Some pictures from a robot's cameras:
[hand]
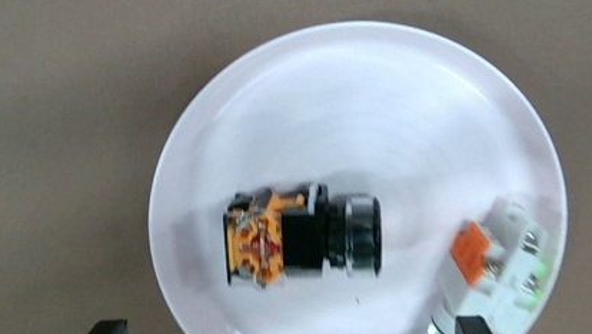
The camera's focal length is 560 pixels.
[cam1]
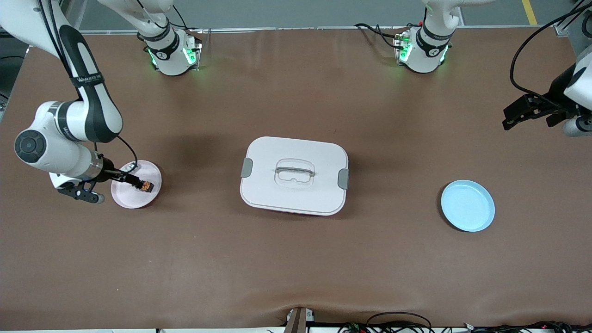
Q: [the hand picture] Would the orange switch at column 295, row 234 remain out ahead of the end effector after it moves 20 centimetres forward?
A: No.
